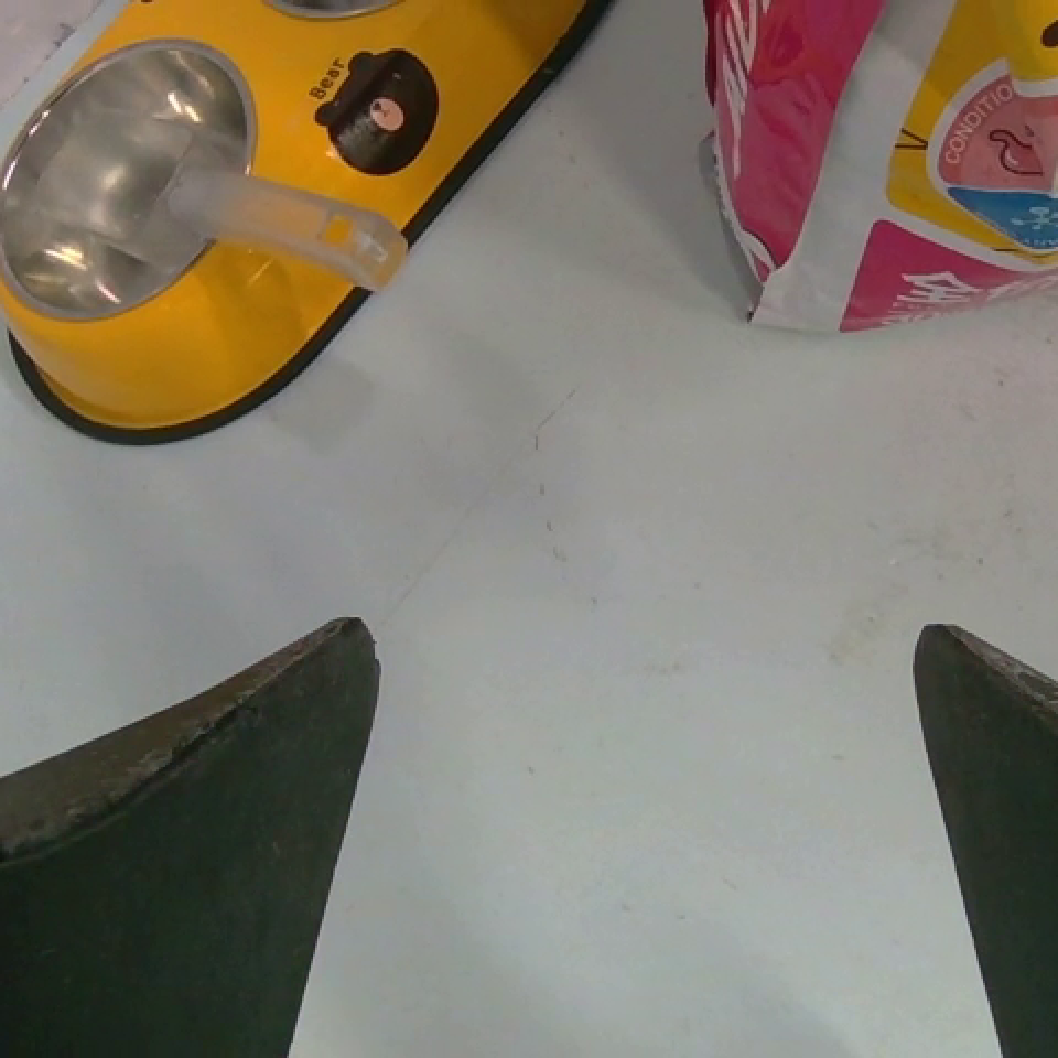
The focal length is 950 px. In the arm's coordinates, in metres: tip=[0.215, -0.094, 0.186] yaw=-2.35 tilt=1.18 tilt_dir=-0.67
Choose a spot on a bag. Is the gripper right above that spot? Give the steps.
Bag: pixel (1032, 155)
Where the gripper would land: (792, 730)
Offset right in the picture ≈ 0.078 m
Offset up in the picture ≈ 0.115 m
Picture right, in the arm's axes = (cos(yaw), sin(yaw)) = (cos(-2.35), sin(-2.35)) = (-0.703, -0.711)
Picture up, in the arm's axes = (-sin(yaw), cos(yaw)) = (0.711, -0.703)
Move = offset right * picture right + offset up * picture up = 0.078 * (-0.703, -0.711) + 0.115 * (0.711, -0.703) = (0.027, -0.136) m
Target = tip + move = (0.215, -0.094) + (0.027, -0.136) = (0.242, -0.230) m
Distance to move = sqrt(0.027^2 + (-0.136)^2) = 0.139 m
Lined up (within 0.02 m)? 0.139 >= 0.02, so no
